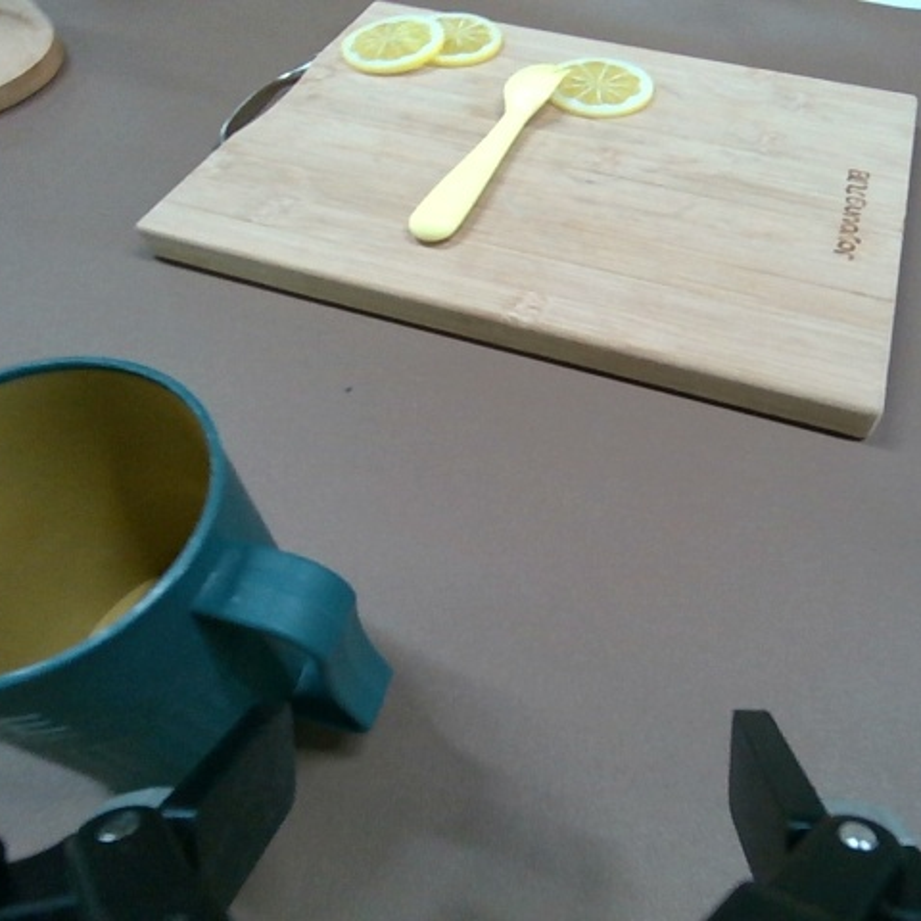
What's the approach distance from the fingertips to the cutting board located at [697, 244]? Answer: 18.0cm.
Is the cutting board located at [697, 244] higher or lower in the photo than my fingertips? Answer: Higher.
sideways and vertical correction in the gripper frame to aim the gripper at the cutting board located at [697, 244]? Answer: 7.1cm right, 14.7cm up.
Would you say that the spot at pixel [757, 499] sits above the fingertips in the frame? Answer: Yes.
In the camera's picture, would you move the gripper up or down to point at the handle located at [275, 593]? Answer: Up.
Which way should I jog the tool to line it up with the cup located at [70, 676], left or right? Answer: Left.
